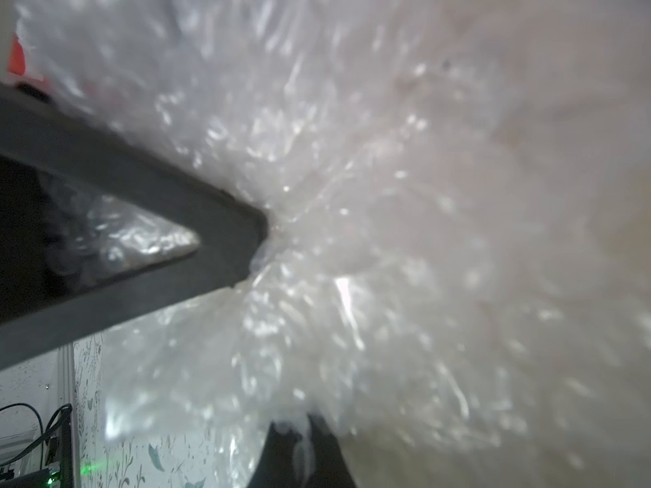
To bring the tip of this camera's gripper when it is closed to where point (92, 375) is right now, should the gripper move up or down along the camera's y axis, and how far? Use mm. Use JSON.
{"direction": "down", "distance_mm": 111}

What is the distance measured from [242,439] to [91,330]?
6.0cm

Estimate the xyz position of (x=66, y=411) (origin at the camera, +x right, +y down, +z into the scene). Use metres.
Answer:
(-0.382, 0.230, 0.370)

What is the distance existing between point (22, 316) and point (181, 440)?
0.537 feet

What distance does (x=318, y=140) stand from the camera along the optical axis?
66mm

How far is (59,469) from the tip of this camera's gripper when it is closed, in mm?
443

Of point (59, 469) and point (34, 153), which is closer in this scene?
point (34, 153)

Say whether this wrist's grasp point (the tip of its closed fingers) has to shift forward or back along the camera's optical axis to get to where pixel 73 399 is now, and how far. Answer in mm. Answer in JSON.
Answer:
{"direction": "forward", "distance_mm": 281}

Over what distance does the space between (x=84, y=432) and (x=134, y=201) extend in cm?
43.0

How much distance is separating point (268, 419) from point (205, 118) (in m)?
0.09

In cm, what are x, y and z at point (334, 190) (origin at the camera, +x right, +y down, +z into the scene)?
(0.2, -1.2, 6.6)

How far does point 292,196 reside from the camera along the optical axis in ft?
0.23

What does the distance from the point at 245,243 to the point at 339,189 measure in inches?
1.09

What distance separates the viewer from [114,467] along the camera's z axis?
238 mm

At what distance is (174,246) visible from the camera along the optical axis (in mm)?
70

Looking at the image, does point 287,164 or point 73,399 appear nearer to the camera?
point 287,164

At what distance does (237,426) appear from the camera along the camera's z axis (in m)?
0.09

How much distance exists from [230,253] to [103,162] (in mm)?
34

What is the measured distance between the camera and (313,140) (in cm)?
6.6

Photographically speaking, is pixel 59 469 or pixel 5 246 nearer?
pixel 5 246

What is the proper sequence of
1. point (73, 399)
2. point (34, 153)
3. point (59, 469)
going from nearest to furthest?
point (34, 153), point (59, 469), point (73, 399)

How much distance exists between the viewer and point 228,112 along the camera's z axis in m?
0.07

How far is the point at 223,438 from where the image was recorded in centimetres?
9.5

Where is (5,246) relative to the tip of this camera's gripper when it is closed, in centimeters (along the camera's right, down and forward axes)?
(-5.8, -4.9, -4.5)

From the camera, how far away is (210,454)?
151mm

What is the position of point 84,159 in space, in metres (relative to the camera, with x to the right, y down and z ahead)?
(-0.052, -0.017, 0.053)

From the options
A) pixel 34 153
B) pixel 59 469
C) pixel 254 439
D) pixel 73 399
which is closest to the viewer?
pixel 34 153
